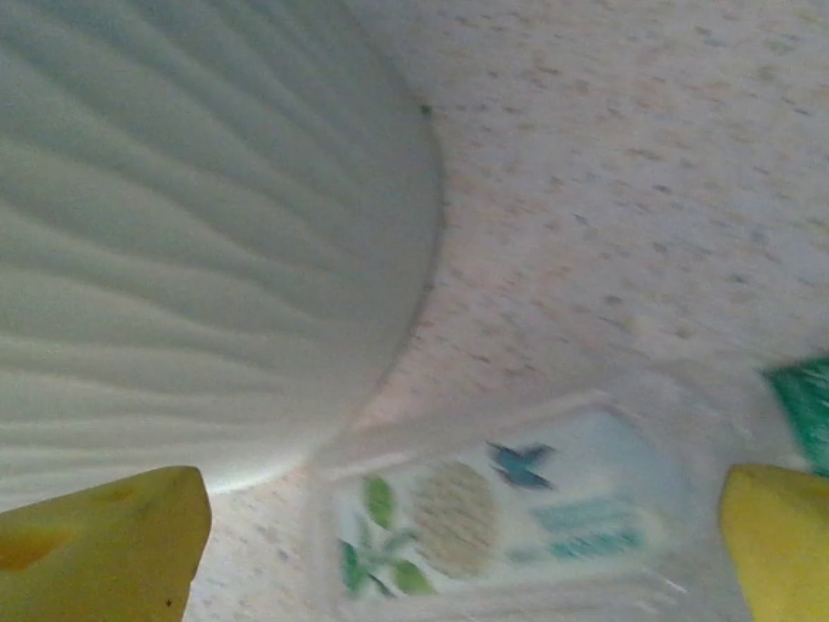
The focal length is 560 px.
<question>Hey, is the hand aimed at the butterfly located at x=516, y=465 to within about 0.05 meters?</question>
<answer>Yes.</answer>
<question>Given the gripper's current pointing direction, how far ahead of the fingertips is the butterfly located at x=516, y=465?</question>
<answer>2.7 centimeters.</answer>
